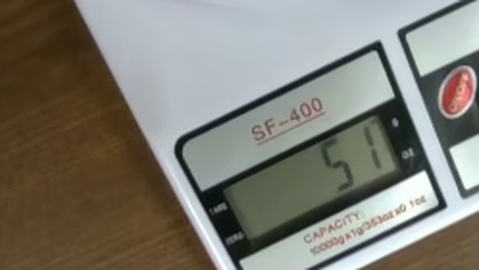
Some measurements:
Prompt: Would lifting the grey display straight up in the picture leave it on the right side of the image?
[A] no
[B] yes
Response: [B]

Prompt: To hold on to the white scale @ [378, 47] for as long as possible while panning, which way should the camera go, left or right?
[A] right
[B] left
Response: [A]

